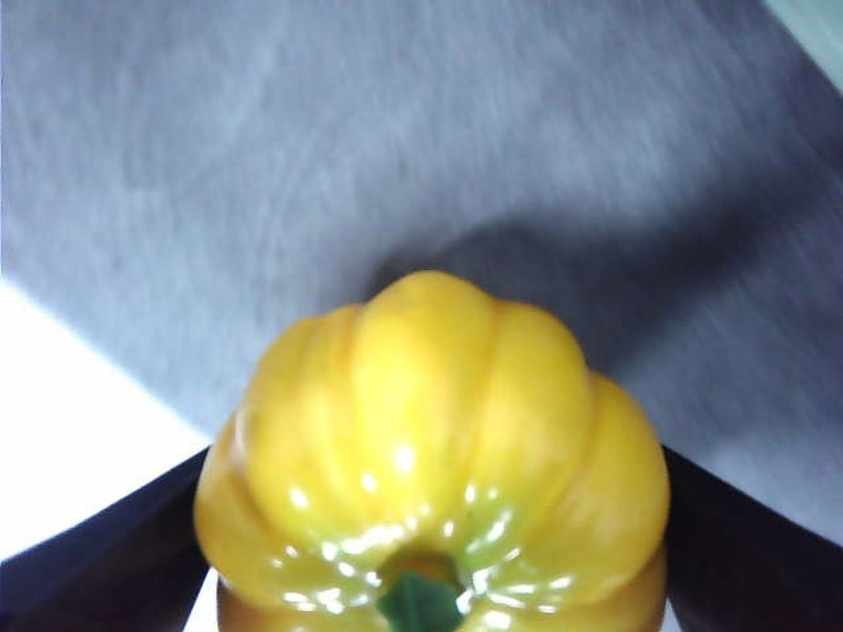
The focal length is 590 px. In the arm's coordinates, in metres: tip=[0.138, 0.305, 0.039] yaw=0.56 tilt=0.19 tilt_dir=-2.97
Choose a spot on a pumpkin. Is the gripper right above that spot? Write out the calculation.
Pumpkin: at (435, 447)
Where the gripper would land: (436, 456)
Offset right in the picture ≈ 0.005 m
Offset up in the picture ≈ 0.024 m
Picture right, in the arm's axes = (cos(yaw), sin(yaw)) = (cos(0.56), sin(0.56)) = (0.847, 0.531)
Picture up, in the arm's axes = (-sin(yaw), cos(yaw)) = (-0.531, 0.847)
Move = offset right × picture right + offset up × picture up = 0.005 × (0.847, 0.531) + 0.024 × (-0.531, 0.847) = (-0.009, 0.023) m
New position = tip + move = (0.138, 0.305) + (-0.009, 0.023) = (0.129, 0.328) m
Distance to move = √((-0.009)² + 0.023²) = 0.025 m
Lined up (within 0.02 m)? 0.025 ≥ 0.02, so no
